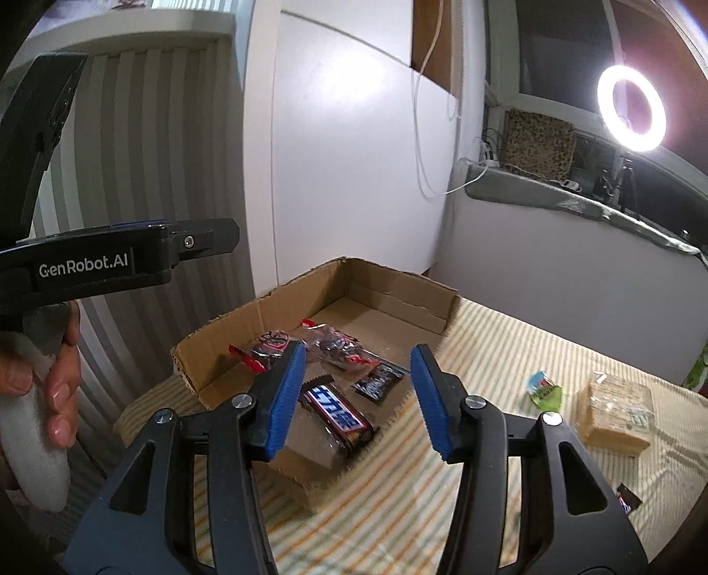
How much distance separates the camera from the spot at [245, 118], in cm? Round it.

~21 centimetres

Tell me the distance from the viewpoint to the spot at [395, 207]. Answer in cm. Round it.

~52 centimetres

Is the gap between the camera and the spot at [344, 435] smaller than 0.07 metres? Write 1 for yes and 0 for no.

0

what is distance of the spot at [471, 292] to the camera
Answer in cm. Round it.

~80 centimetres

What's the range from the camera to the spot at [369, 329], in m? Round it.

~0.32 metres

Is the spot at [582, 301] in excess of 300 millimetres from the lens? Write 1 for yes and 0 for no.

1

